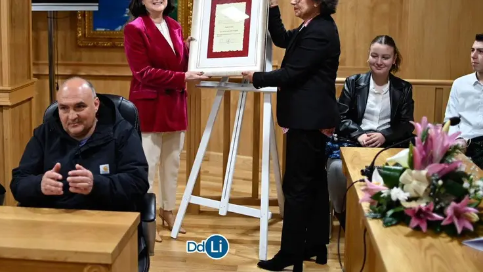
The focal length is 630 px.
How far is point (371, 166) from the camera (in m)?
2.148
